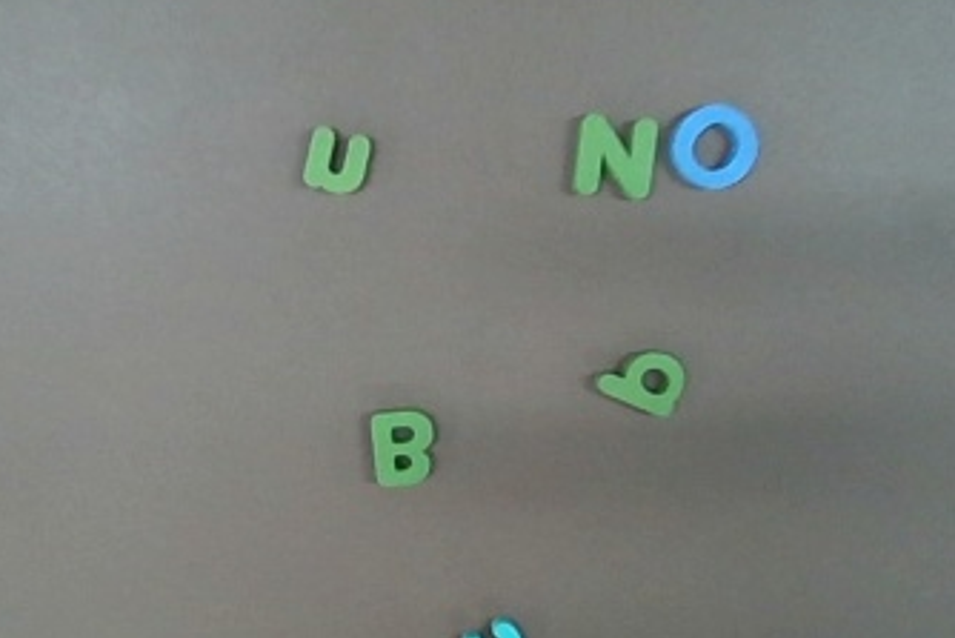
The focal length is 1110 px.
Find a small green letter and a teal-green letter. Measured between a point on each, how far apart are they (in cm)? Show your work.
Small green letter: pixel (401, 436), depth ≈ 46.6 cm
Teal-green letter: pixel (327, 173), depth ≈ 44.6 cm
Difference across the image ≈ 11.2 cm
Depth difference = 46.6 - 44.6 = 2.0 cm
Total distance = √(difference across the image² + depth difference²) = √(11.2² + 2.0²) = 11.4 cm
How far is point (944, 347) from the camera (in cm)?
46.0
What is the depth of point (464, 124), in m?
0.449
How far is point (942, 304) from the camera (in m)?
0.457
